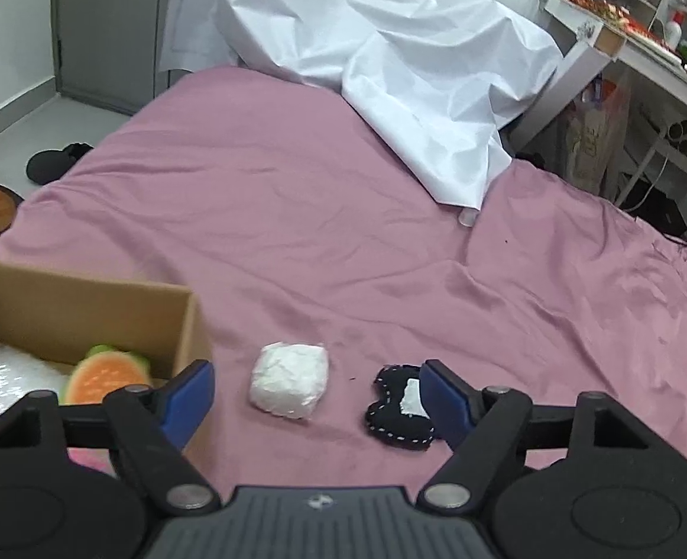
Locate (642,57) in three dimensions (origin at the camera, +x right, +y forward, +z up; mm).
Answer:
(414, 439, 294)

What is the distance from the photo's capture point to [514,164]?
1.709 ft

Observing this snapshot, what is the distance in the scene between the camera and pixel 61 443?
0.068 meters

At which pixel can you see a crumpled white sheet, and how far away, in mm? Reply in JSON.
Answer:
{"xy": [371, 33], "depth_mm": 595}

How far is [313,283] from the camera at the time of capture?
33.5 cm

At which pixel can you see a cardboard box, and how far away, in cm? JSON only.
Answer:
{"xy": [52, 291], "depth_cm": 18.7}

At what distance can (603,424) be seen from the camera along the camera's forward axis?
0.264 feet

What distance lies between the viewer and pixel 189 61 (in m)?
0.679

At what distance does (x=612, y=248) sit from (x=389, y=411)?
0.375 metres

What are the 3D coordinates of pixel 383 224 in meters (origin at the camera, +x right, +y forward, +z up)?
(0.037, 0.404, 0.051)

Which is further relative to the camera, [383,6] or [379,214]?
[383,6]

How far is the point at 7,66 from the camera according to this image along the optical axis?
95.5 cm

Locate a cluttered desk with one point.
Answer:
[679,45]

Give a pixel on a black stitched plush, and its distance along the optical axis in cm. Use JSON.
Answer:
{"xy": [398, 415], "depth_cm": 26.3}

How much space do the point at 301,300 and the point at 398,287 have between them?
0.085 meters

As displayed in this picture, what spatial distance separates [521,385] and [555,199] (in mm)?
288

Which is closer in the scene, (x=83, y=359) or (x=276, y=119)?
(x=83, y=359)

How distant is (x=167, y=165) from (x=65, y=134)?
3.438 feet

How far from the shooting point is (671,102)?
744mm

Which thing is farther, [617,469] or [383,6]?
[383,6]

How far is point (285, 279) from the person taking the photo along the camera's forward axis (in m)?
0.331
